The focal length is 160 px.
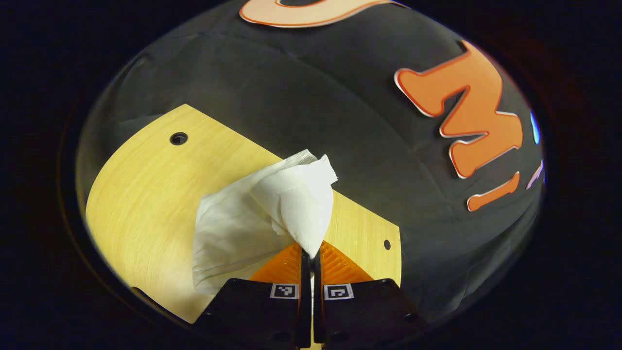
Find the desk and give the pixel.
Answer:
(146, 194)

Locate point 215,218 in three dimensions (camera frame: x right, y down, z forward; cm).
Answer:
(-18.1, 8.9, 24.7)

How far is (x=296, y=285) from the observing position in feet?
0.205

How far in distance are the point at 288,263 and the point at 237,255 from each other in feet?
0.652

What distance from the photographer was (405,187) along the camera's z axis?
406 mm

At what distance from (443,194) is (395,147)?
0.867 ft

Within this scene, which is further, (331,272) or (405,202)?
(405,202)

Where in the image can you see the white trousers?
(272,204)

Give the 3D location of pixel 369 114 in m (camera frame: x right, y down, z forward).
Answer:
(0.118, -0.143, 0.272)

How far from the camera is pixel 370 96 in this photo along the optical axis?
9.36 inches

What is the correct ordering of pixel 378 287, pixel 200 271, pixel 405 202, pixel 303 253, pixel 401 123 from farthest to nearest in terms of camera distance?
pixel 405 202 → pixel 401 123 → pixel 200 271 → pixel 303 253 → pixel 378 287

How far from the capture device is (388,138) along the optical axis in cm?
30.0

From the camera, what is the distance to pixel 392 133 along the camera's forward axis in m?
0.285

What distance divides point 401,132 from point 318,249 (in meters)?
0.300

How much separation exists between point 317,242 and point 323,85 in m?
0.290

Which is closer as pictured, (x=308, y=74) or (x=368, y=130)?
(x=308, y=74)

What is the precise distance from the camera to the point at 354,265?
0.089m

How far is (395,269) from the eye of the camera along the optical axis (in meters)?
0.530

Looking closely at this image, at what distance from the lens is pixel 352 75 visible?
0.699 ft
